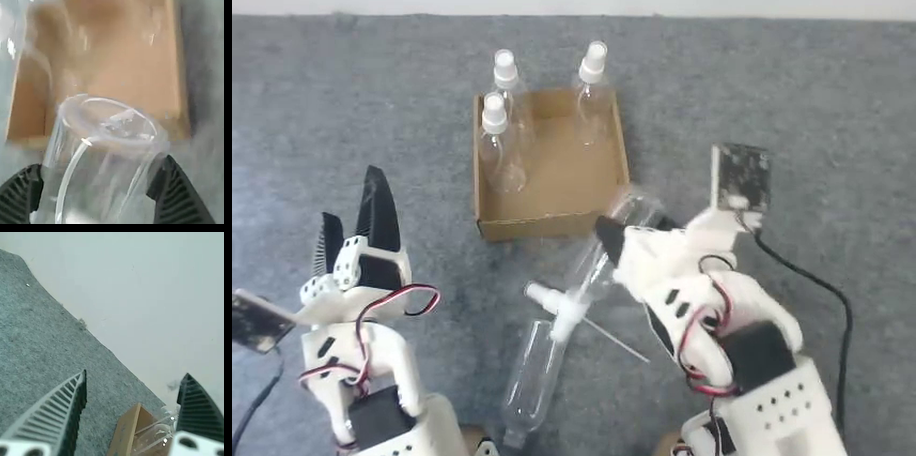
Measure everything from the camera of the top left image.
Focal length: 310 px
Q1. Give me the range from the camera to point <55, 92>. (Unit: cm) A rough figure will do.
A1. 35 cm.

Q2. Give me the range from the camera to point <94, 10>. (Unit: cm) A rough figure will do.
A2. 36 cm.

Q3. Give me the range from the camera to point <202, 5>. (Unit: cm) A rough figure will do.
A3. 33 cm.

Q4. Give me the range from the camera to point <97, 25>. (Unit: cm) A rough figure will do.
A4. 37 cm.

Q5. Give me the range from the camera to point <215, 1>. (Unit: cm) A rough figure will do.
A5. 32 cm.

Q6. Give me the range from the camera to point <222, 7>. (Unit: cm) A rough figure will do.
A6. 32 cm.

